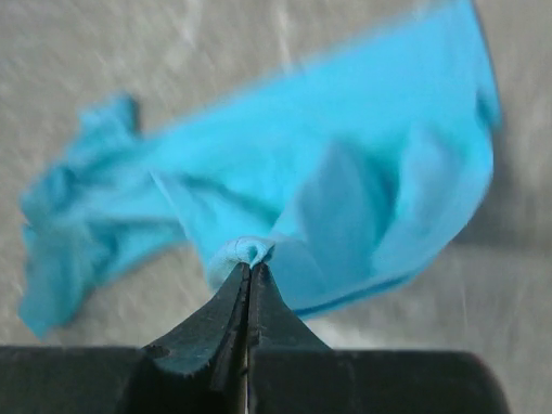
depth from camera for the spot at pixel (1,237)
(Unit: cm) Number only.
58.6

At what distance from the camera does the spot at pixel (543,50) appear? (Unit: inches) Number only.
11.8

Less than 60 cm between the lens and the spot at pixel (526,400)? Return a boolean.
true

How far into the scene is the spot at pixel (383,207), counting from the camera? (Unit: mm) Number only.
301

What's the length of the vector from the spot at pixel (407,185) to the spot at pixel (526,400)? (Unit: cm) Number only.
15.6

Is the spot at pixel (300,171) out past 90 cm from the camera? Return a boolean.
false

